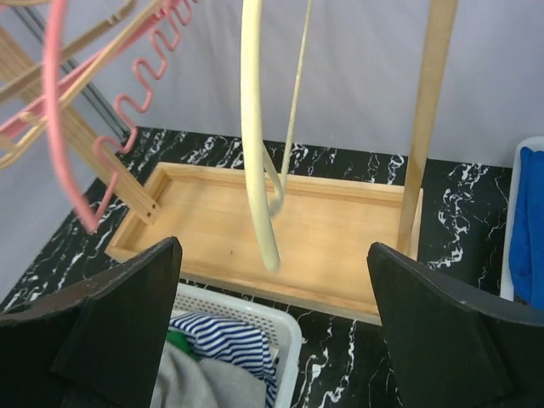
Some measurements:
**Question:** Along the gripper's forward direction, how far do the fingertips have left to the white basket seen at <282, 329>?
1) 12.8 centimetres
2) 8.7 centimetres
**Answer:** 2)

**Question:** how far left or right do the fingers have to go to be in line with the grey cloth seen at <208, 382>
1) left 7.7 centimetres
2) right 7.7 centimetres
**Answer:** 1)

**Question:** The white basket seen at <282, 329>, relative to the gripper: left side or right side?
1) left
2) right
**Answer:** 2)

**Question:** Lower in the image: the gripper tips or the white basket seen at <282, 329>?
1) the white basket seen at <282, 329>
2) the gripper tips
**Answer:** 1)

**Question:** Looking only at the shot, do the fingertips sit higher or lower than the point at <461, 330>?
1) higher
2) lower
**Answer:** 1)

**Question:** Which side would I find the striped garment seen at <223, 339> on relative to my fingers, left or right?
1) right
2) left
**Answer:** 2)

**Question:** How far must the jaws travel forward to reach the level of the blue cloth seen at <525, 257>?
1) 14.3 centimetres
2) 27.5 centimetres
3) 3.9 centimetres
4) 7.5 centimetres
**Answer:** 1)

